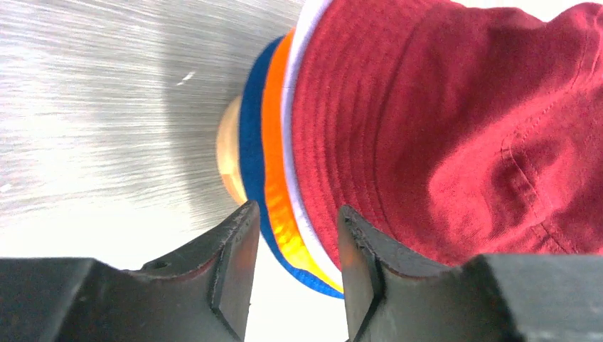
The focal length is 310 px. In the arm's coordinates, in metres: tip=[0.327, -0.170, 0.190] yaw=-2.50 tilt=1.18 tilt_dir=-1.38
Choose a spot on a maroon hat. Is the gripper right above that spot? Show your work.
Maroon hat: pixel (446, 114)
Where the gripper would land: (153, 209)
Offset right in the picture: about 0.046 m
Offset up in the picture: about 0.046 m
Picture right, in the arm's axes = (cos(yaw), sin(yaw)) = (cos(-2.50), sin(-2.50)) = (-0.801, -0.598)
Picture up, in the arm's axes = (-sin(yaw), cos(yaw)) = (0.598, -0.801)
Move = offset right * picture right + offset up * picture up = 0.046 * (-0.801, -0.598) + 0.046 * (0.598, -0.801) = (-0.009, -0.064) m
New position = tip + move = (0.327, -0.170) + (-0.009, -0.064) = (0.318, -0.234) m
Length of the move = sqrt((-0.009)^2 + (-0.064)^2) = 0.065 m
Lined up (within 0.02 m)? 0.065 >= 0.02, so no
